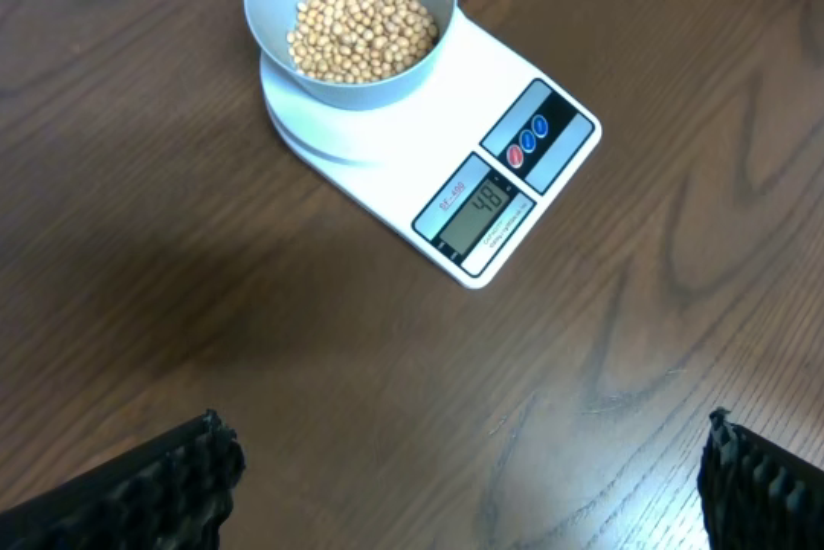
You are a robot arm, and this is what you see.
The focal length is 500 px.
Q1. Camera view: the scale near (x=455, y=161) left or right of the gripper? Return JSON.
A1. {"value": "left"}

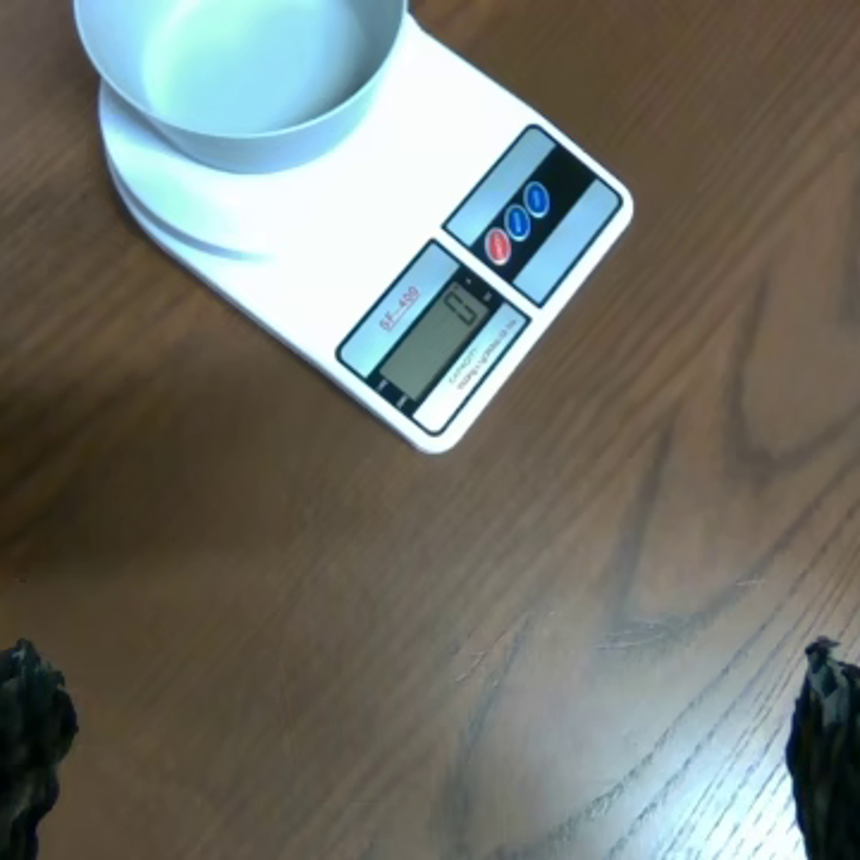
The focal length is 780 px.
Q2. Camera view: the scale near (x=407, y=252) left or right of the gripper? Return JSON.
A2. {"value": "left"}

